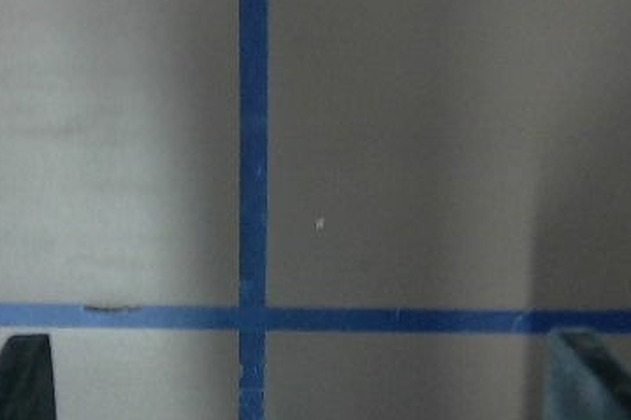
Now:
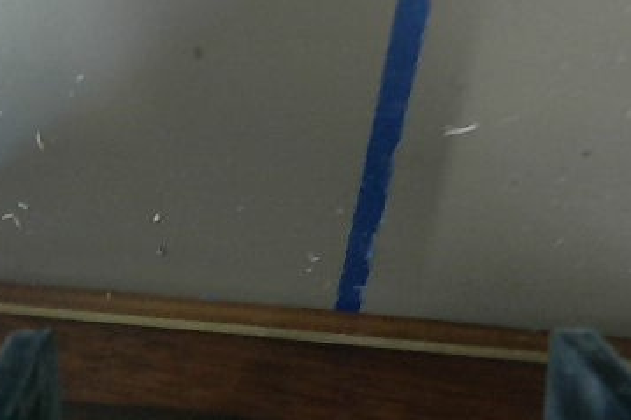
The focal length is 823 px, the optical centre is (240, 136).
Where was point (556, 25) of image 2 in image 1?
out of view
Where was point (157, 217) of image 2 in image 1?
out of view
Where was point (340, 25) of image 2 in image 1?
out of view
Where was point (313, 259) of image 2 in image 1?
out of view
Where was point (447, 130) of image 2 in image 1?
out of view
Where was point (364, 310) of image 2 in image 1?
out of view
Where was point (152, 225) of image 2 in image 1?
out of view
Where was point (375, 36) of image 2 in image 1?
out of view
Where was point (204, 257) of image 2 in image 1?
out of view
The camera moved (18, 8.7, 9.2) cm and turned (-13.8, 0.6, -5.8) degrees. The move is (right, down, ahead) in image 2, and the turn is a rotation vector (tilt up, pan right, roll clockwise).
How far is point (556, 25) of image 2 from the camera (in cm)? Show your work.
In image 1: out of view, so can't triangulate
Depth by eye ≈ 24.0 cm
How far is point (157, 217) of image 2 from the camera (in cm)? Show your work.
In image 1: out of view, so can't triangulate
Depth by eye ≈ 28.6 cm
